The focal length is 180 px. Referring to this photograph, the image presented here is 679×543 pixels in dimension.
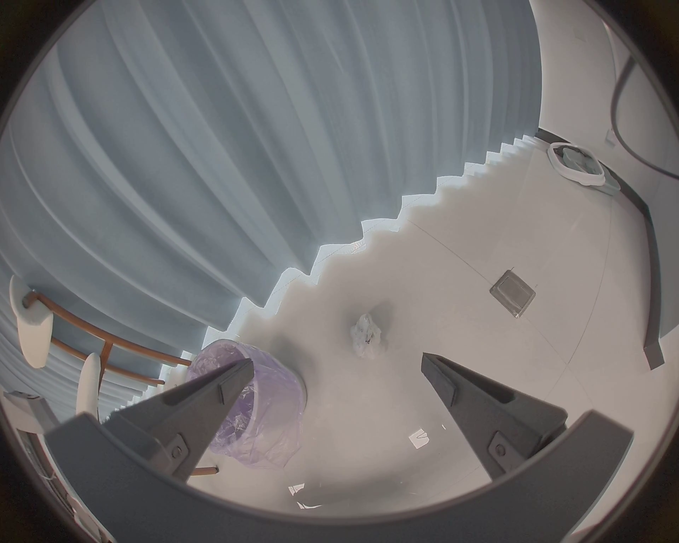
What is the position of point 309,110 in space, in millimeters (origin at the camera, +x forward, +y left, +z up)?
(319, 64, 354)

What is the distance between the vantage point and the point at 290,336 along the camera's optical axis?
57.8 cm

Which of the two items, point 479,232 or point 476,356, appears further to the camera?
point 479,232

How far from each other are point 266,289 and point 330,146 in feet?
1.64

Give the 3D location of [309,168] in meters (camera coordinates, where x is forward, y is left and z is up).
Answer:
(0.451, 0.079, 0.280)

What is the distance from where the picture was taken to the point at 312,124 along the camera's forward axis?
34.6 centimetres

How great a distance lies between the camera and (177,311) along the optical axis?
52.8 centimetres

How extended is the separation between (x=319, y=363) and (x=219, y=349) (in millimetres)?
276

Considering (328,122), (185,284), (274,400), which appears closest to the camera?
(274,400)

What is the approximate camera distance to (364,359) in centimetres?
46.3

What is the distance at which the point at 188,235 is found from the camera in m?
0.37

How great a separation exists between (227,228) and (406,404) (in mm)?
662

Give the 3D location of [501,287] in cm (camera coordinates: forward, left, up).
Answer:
(42.3, -47.3, -4.5)

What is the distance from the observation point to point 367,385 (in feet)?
1.38

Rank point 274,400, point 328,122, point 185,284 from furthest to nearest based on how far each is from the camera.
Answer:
point 185,284
point 328,122
point 274,400

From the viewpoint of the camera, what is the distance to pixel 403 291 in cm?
53.4

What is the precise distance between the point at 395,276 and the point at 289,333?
1.293 feet

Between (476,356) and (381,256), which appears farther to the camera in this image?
(381,256)

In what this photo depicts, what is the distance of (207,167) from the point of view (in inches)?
13.47

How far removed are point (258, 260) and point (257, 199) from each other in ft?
0.78

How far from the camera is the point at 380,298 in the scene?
1.797ft

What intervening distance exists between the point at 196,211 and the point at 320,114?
381 mm

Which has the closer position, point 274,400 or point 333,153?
point 274,400
